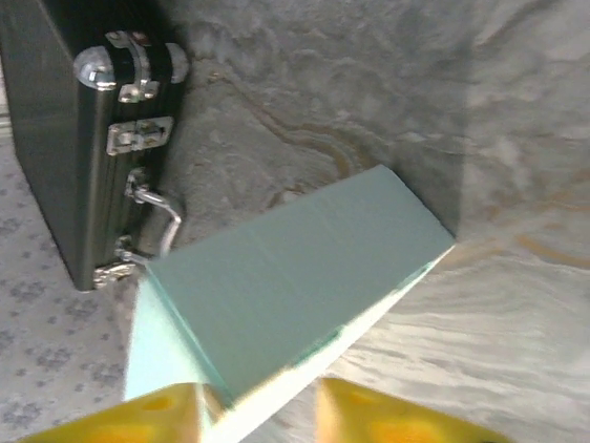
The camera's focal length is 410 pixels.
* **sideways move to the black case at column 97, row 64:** left by 8 cm
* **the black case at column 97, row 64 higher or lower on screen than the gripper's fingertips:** higher
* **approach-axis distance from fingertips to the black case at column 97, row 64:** 16 cm
